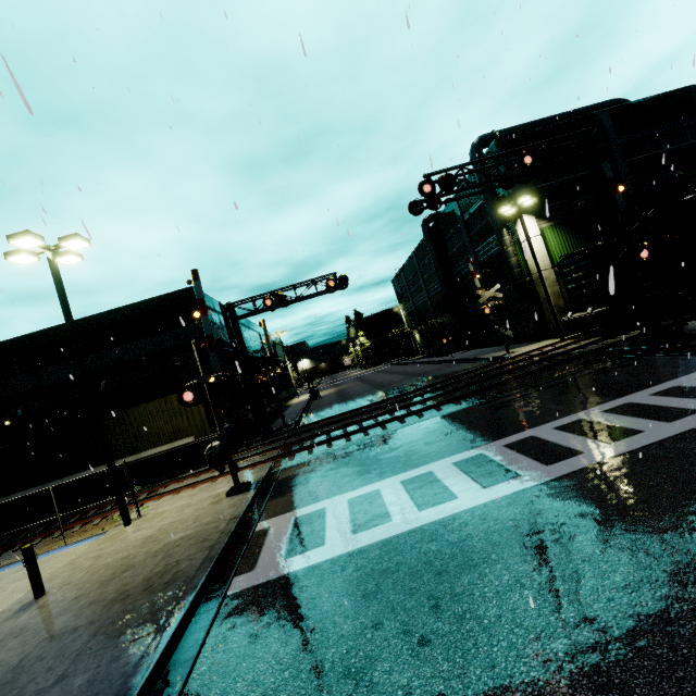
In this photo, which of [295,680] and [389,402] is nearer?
[295,680]

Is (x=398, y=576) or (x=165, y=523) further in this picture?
(x=165, y=523)

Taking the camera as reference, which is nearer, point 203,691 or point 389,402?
point 203,691

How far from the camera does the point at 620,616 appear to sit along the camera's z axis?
3.51 meters

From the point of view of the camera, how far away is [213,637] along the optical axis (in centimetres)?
512

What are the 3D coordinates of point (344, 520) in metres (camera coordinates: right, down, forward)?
(-0.08, 3.76, 7.58)

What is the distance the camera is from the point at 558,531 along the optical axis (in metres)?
5.06

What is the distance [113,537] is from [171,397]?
8.59 metres

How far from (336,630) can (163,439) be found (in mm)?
16790

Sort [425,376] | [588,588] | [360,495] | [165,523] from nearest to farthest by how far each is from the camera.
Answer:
[588,588] → [360,495] → [165,523] → [425,376]

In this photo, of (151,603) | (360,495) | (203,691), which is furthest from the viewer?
(360,495)

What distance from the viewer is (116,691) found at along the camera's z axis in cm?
429

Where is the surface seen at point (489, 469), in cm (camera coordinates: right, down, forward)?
(319, 273, 783)

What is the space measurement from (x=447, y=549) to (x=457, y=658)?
6.17ft

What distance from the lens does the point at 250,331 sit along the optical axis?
133ft

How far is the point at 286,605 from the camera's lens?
534 centimetres

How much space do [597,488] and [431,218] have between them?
38.1 meters

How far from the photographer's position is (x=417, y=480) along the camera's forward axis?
850 centimetres

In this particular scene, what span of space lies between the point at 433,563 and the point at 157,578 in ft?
18.5

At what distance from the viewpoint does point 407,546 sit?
587 cm

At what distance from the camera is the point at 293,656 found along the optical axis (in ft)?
14.1

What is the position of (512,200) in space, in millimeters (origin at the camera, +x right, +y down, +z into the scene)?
(11880, -10626, 25094)

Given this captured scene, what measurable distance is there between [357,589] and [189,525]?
646 centimetres
